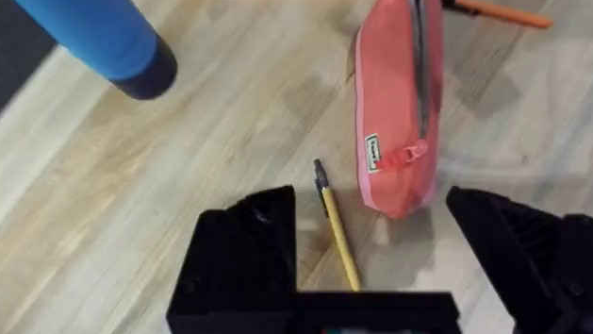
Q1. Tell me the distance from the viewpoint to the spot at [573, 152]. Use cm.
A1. 37.8 centimeters

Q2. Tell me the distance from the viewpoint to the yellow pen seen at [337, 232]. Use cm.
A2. 36.2 centimeters

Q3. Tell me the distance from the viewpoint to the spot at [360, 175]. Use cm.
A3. 36.1 centimeters

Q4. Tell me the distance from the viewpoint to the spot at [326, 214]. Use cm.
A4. 36.9 centimeters

